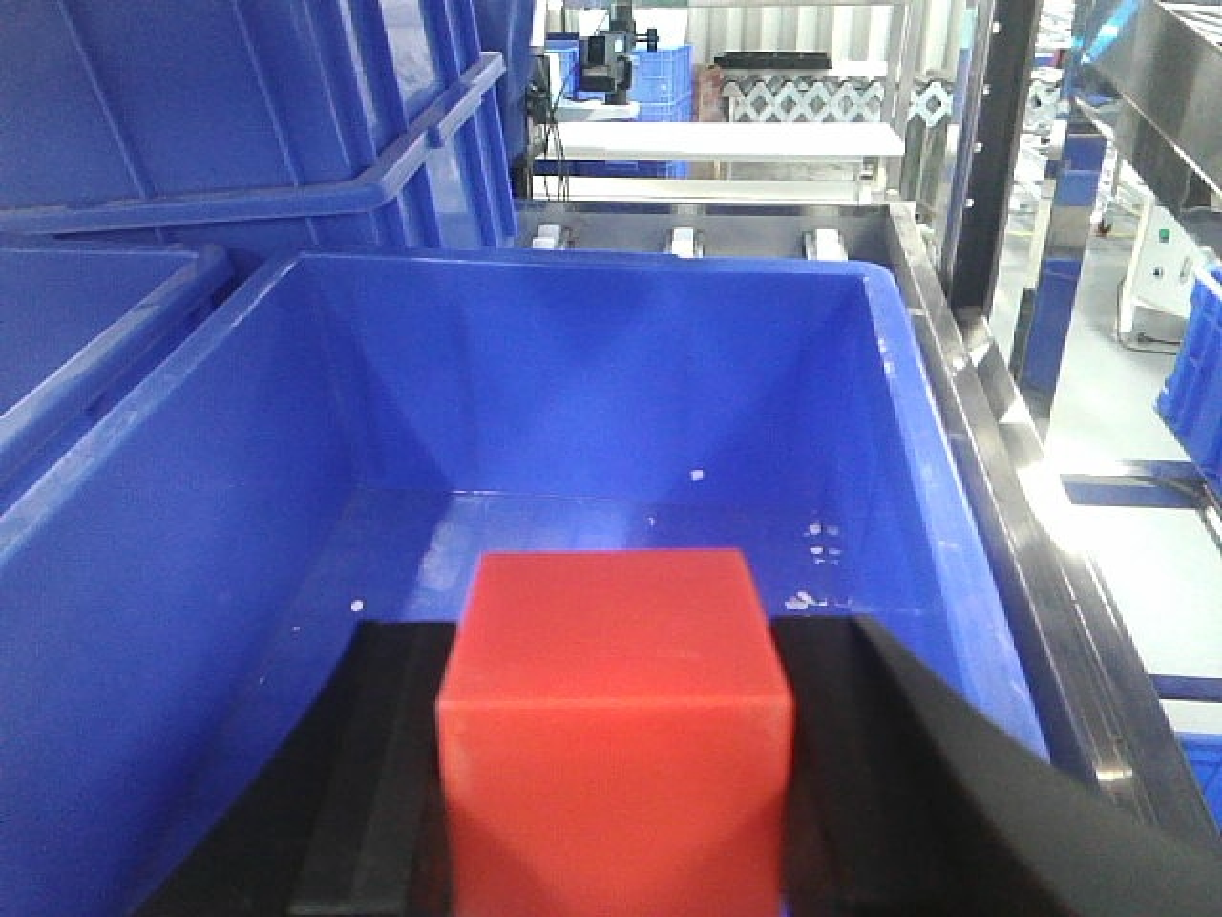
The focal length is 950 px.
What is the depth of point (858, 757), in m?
0.089
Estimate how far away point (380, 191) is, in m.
0.559
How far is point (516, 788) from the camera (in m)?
0.093
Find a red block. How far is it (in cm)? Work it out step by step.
Location: (617, 705)
Opposite edges: (440, 733), (791, 733)
Size in the image = 791 − 440 = 351 px
True size ≈ 3.4 cm
Depth = focal length × true size ÷ size in the image = 950 × 3.4 ÷ 351 = 9.2 cm
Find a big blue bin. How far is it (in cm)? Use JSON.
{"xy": [379, 419], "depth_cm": 61.8}
